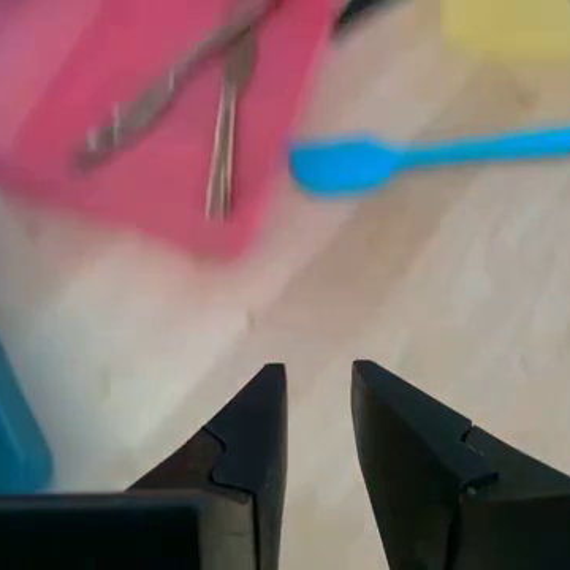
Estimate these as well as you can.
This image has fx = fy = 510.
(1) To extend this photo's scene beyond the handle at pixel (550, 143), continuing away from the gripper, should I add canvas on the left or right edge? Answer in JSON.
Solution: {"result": "right"}
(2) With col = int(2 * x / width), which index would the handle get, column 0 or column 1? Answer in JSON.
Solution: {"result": "column 1"}
